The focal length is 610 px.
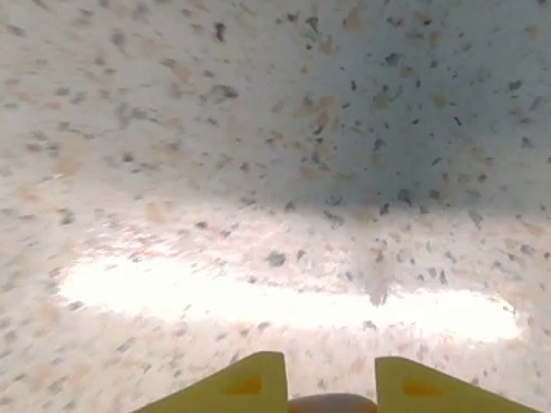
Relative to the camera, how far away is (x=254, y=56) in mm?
115

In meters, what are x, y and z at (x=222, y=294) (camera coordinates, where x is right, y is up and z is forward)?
(-0.011, -0.019, 0.135)

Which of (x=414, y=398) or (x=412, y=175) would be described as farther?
(x=412, y=175)

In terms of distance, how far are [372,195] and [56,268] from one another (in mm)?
71

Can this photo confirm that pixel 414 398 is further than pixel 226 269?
No

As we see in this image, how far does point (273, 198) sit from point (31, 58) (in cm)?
5.5

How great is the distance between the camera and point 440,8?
0.107 m

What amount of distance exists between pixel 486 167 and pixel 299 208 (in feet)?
0.126

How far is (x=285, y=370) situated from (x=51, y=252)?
0.073 m

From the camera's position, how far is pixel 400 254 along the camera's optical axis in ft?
0.412

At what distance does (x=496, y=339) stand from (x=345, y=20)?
7.5 cm

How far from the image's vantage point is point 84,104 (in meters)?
0.124

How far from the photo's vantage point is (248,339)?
0.138 metres

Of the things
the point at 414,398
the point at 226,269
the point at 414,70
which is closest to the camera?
the point at 414,398

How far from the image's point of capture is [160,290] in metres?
0.137

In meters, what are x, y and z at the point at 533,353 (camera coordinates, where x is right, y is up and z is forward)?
(0.056, -0.032, 0.129)

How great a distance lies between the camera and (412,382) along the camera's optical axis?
3.23 inches

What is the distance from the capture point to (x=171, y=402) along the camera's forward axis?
79 mm

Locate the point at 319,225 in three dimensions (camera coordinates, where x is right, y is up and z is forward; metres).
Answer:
(0.009, -0.004, 0.126)

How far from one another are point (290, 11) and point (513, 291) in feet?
0.240

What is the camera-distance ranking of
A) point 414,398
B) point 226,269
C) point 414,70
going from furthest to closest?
point 226,269, point 414,70, point 414,398

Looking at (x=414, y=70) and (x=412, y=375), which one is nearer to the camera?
(x=412, y=375)

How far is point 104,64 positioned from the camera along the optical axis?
12.0 cm
